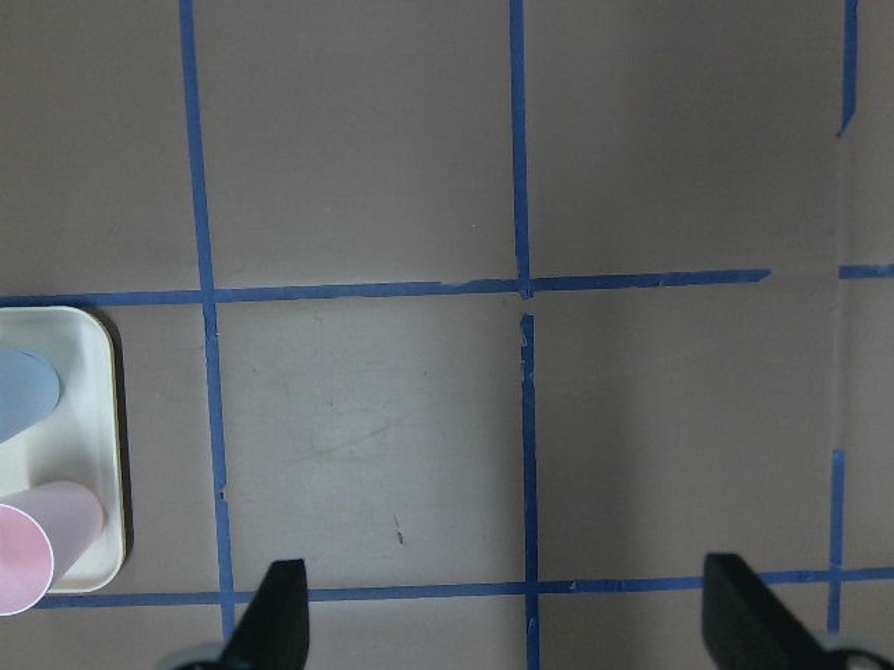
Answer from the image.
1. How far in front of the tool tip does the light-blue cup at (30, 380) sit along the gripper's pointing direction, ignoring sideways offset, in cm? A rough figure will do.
The gripper's remaining advance to be level with the light-blue cup at (30, 380) is 30cm.
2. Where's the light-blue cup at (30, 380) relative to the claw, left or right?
The light-blue cup at (30, 380) is positioned to the gripper's left.
